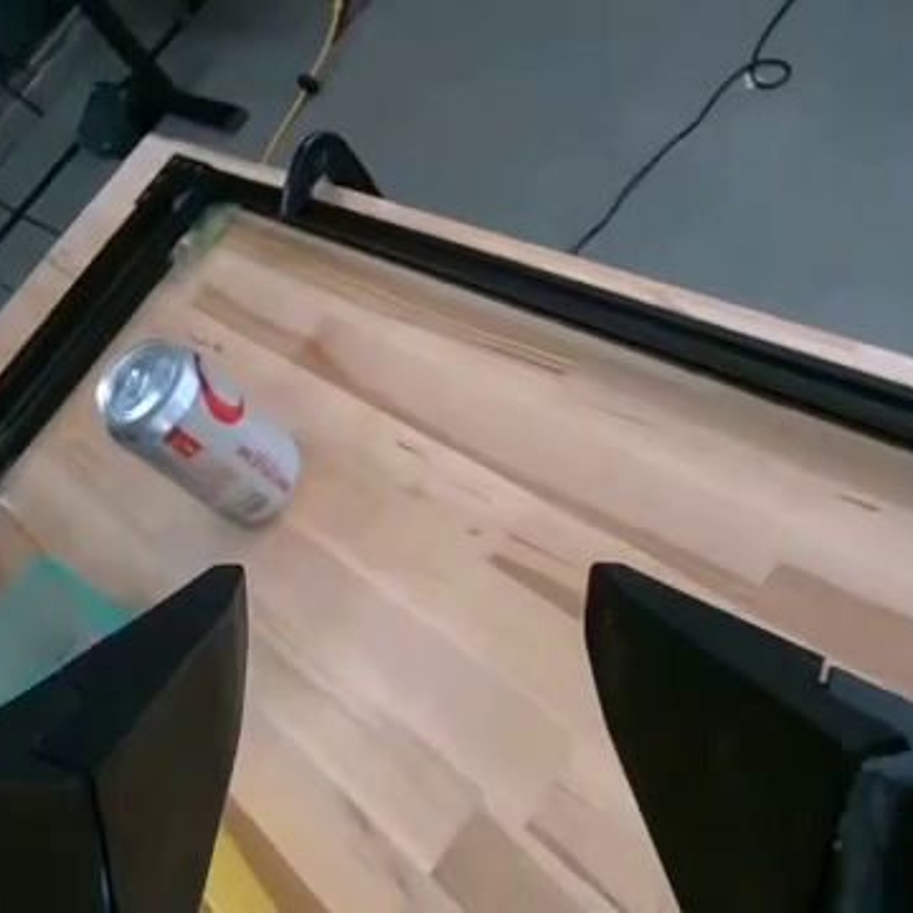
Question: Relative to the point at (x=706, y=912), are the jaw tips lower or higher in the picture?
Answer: higher

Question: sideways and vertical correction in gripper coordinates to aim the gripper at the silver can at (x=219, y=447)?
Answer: left by 8.3 cm, then down by 9.8 cm

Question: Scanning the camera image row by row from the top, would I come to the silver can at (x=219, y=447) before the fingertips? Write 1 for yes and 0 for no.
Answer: 1

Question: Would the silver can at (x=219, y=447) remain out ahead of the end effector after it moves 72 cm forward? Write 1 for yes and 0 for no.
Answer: 0

